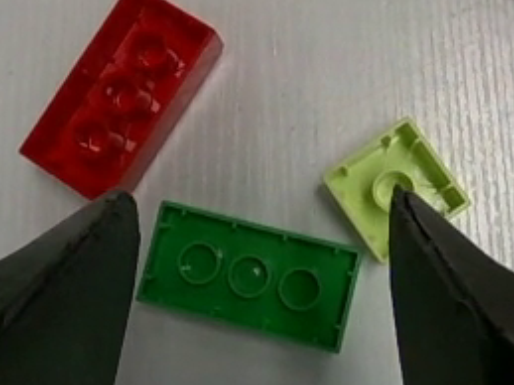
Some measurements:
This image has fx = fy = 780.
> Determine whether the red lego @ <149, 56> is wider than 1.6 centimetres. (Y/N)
Y
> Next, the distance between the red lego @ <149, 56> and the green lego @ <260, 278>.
7.7 centimetres
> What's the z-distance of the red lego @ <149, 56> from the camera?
24.5 centimetres
